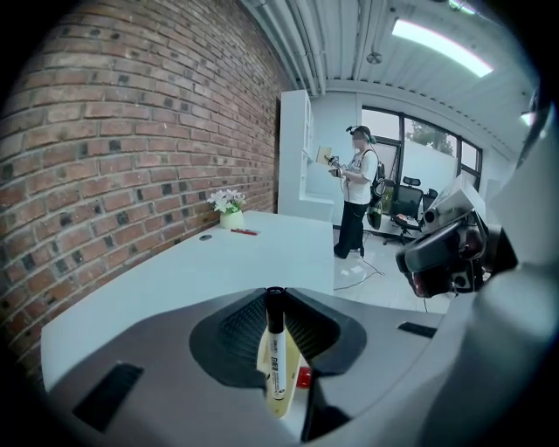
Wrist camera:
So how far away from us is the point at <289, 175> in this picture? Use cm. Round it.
About 131cm.
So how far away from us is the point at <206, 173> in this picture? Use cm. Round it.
About 59cm.
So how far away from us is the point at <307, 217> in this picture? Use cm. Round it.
About 140cm.
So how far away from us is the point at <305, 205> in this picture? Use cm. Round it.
About 136cm.
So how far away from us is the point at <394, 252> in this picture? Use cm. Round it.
About 170cm.
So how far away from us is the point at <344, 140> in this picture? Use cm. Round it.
About 194cm.
